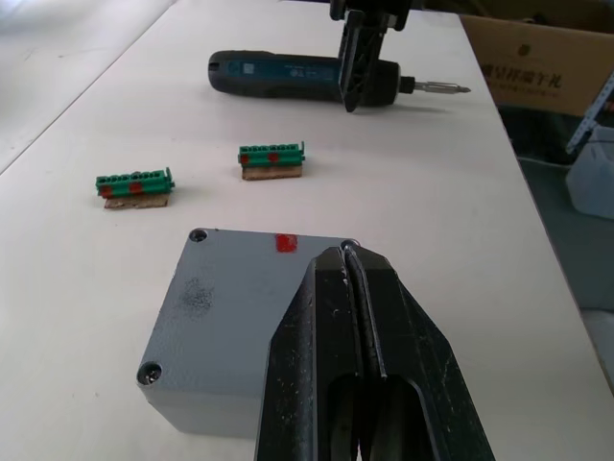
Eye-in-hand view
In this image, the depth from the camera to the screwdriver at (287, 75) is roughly 337 millimeters.
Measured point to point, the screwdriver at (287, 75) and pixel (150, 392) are 285 millimeters apart.
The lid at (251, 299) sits 149 millimeters from the camera.
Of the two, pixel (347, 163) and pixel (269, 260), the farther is pixel (347, 163).
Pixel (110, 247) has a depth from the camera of 238 millimeters.
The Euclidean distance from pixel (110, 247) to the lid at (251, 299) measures 136 millimeters.
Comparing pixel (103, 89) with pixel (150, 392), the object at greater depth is pixel (103, 89).
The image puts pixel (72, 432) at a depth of 166 millimeters.
